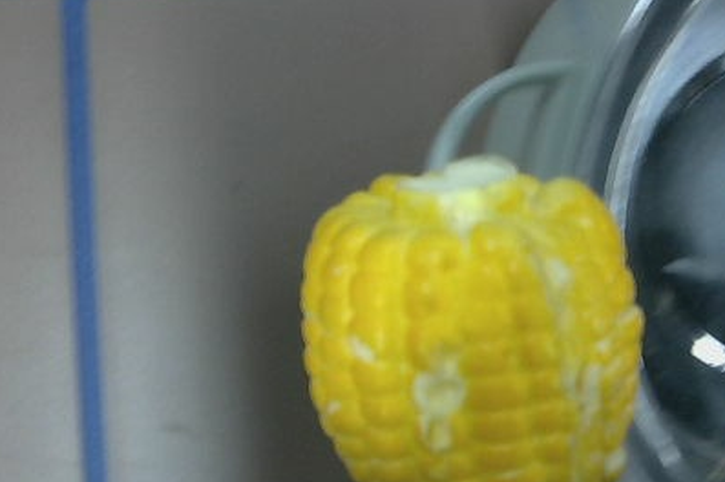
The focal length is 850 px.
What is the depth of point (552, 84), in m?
0.271
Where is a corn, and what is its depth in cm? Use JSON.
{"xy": [475, 322], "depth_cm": 11.5}
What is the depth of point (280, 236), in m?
0.345
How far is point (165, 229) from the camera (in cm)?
34.2
